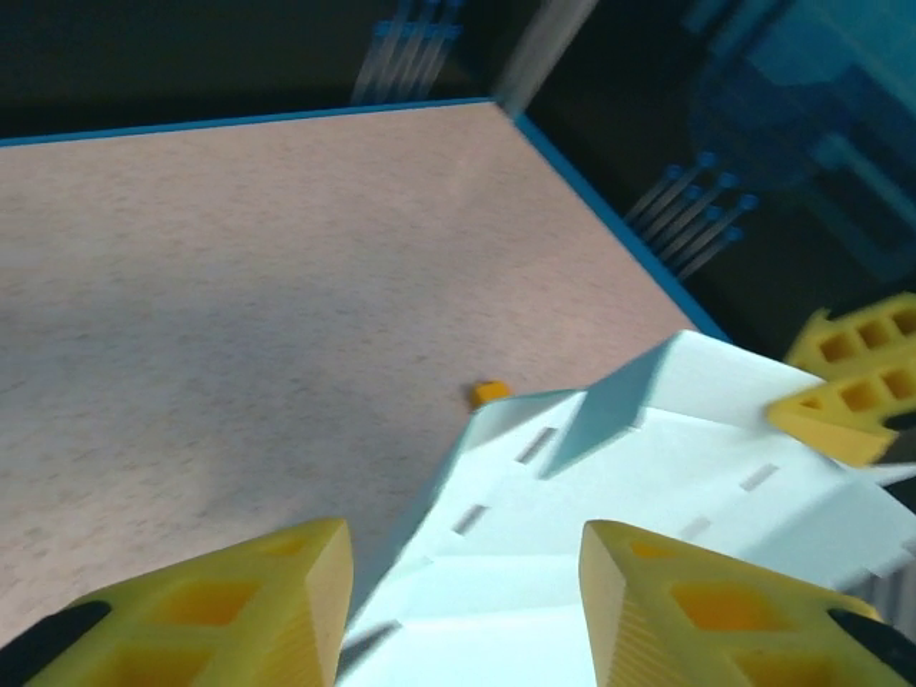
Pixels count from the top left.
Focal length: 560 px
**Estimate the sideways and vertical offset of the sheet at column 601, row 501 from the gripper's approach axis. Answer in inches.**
Shift 2.2 inches right and 3.5 inches down.

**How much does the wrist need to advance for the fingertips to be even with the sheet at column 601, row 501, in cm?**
It's 10.6 centimetres.

